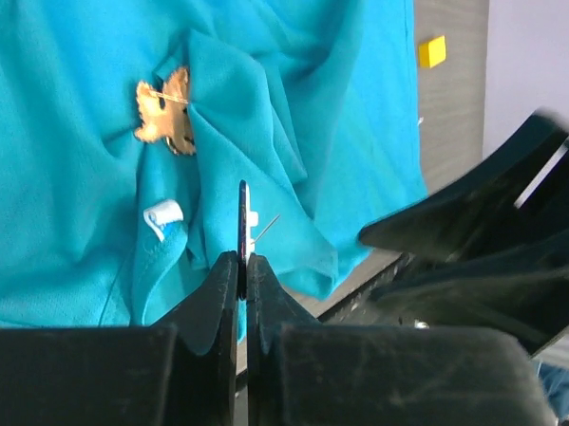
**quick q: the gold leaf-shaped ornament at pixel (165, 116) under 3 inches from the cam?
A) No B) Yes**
A

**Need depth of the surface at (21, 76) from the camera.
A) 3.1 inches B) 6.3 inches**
B

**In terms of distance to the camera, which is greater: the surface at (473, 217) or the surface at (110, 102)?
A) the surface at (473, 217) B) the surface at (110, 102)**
A

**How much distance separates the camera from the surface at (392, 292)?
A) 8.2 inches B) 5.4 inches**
A

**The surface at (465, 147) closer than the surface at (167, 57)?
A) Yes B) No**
B

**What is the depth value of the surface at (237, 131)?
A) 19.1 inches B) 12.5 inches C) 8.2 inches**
C

